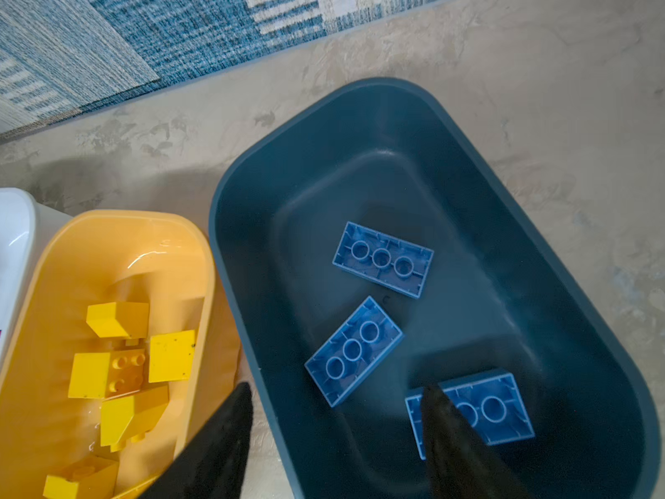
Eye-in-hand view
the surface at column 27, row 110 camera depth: 37.3 cm
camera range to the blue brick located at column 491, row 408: 16.4 cm
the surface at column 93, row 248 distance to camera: 24.2 cm
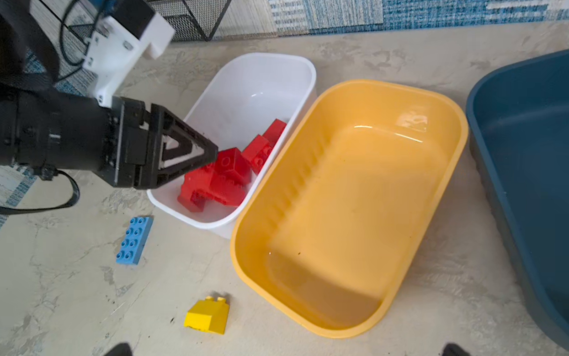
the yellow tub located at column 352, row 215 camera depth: 34.3 cm
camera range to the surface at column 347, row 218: 34.3 cm
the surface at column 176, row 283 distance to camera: 38.1 cm
